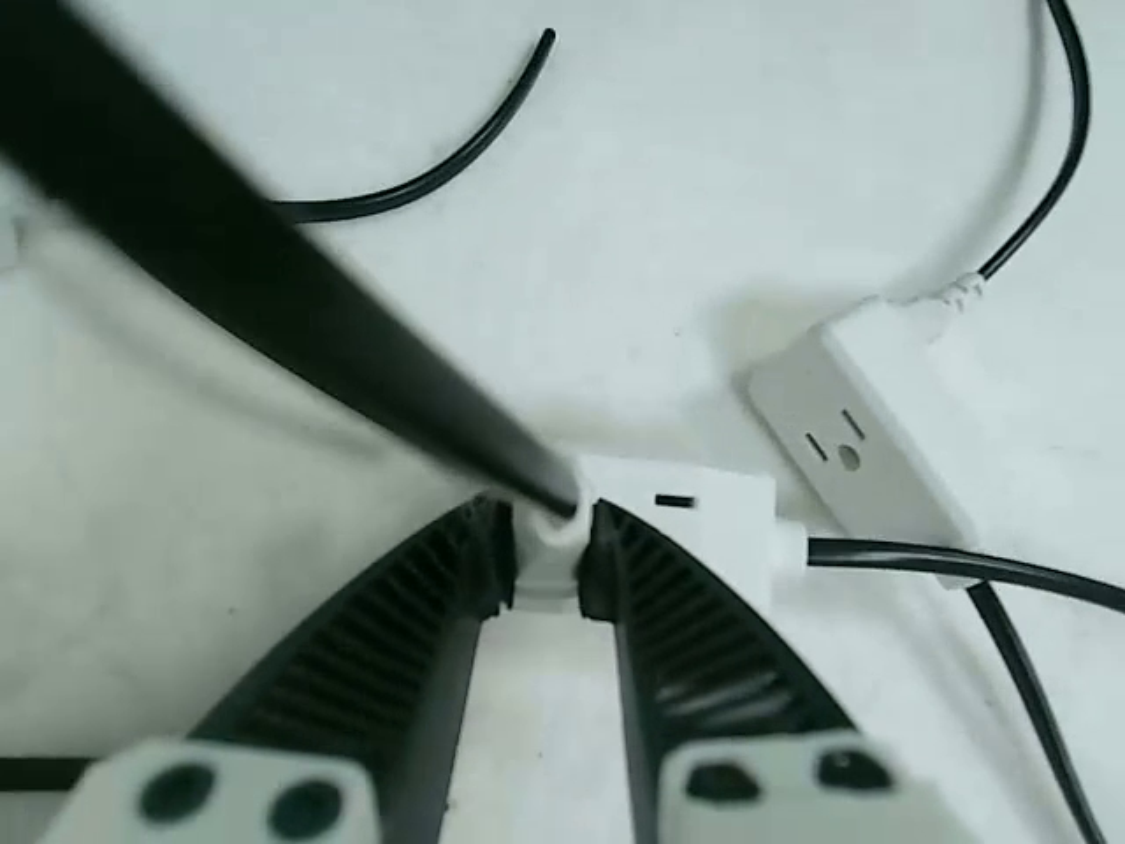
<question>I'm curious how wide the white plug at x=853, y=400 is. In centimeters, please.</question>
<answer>3.1 cm</answer>
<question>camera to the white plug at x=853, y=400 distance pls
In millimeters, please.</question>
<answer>146 mm, roughly.</answer>
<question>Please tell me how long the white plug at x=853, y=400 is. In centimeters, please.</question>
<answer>4.6 cm end to end.</answer>
